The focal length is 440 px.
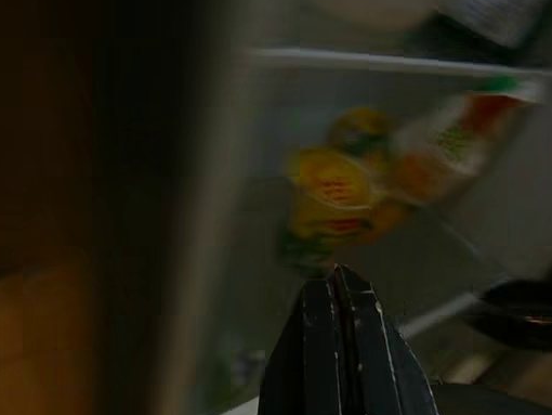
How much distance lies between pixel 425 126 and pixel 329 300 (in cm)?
26.2

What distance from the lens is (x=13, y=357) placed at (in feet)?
2.794

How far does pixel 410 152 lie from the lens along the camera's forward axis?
12.68 inches

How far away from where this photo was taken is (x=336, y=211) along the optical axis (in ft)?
0.998

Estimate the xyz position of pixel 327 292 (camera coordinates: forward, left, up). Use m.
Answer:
(0.089, -0.011, -0.018)

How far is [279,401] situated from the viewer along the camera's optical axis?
0.232ft

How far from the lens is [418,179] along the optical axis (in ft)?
1.083

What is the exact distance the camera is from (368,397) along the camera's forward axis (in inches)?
2.57

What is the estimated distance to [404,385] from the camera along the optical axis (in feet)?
0.225

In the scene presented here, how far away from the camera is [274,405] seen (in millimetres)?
71

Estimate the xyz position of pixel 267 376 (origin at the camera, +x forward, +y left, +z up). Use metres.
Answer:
(0.077, 0.001, -0.031)

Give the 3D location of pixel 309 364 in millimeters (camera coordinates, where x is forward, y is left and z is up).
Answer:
(72, -6, -27)

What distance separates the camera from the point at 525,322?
198 mm
